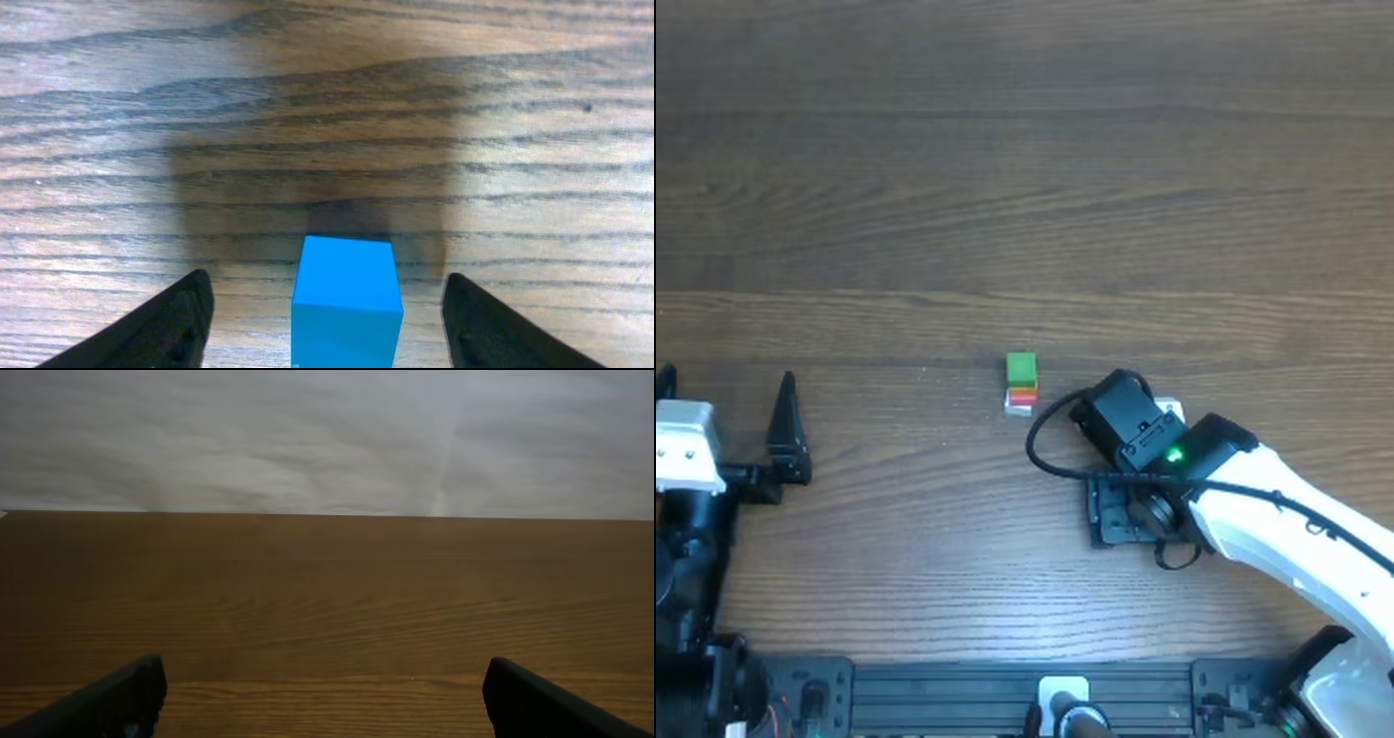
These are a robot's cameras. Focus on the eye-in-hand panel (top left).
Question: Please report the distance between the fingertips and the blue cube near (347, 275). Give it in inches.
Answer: 0.7 inches

